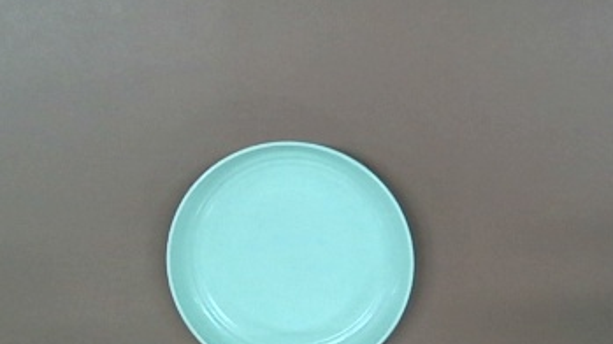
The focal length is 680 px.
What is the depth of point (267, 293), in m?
0.57
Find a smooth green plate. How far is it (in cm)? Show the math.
Location: (290, 248)
Endpoints: (167, 261), (413, 261)
Apparent size = 413 - 167 = 246 px
True size: about 19.8 cm
Depth = focal length * true size / apparent size = 680 * 19.8 / 246 = 54.7 cm
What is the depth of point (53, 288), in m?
0.58
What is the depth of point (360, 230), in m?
0.56
